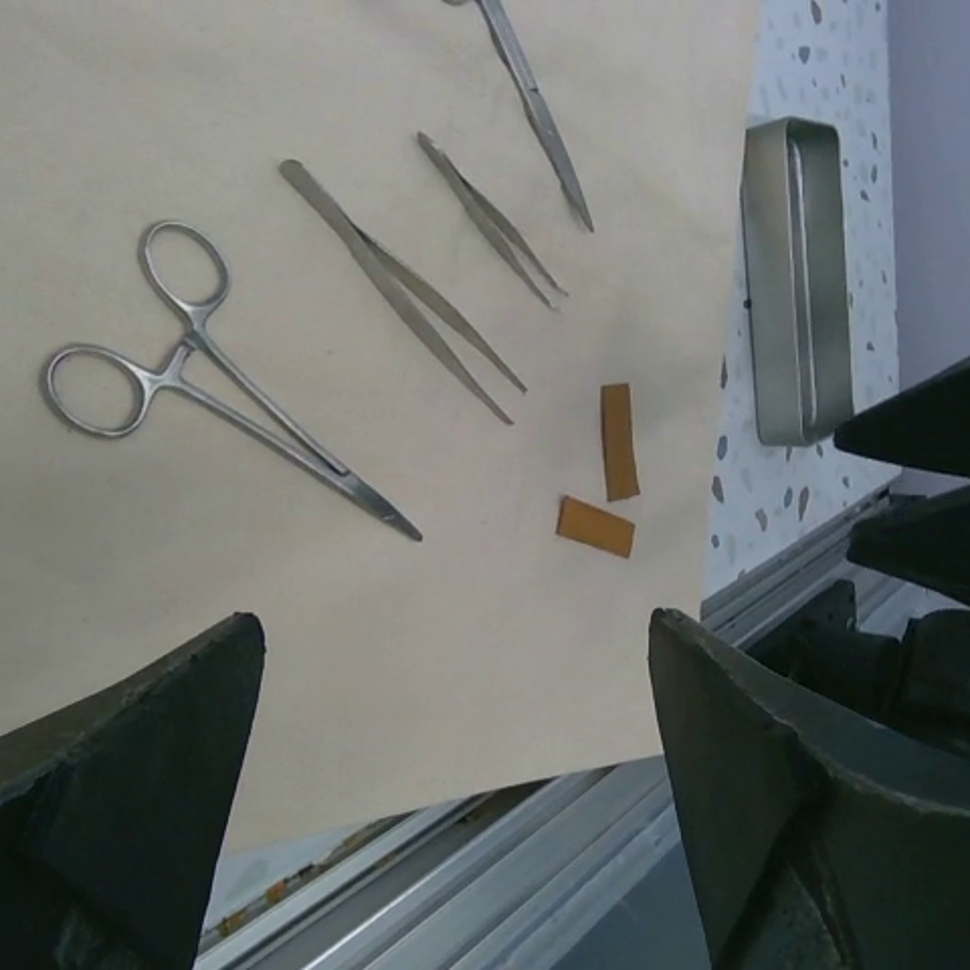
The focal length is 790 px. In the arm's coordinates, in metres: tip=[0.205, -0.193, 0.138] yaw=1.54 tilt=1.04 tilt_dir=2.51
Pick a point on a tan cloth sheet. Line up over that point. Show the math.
Tan cloth sheet: at (27, 560)
Going straight down, the gripper lands at: (177, 556)
Error right in the image ~ -0.040 m
Error up in the image ~ 0.003 m
Image right, in the arm's axes = (cos(yaw), sin(yaw)) = (cos(1.54), sin(1.54)) = (0.031, 1.000)
Image up, in the arm's axes = (-sin(yaw), cos(yaw)) = (-1.000, 0.031)
Move = error right * image right + error up * image up = -0.040 * (0.031, 1.000) + 0.003 * (-1.000, 0.031) = (-0.004, -0.040) m
Target = tip + move = (0.205, -0.193) + (-0.004, -0.040) = (0.201, -0.233) m
Length of the move = sqrt((-0.004)**2 + (-0.040)**2) = 0.040 m
Already lined up (within 0.02 m)? 0.040 >= 0.02, so no
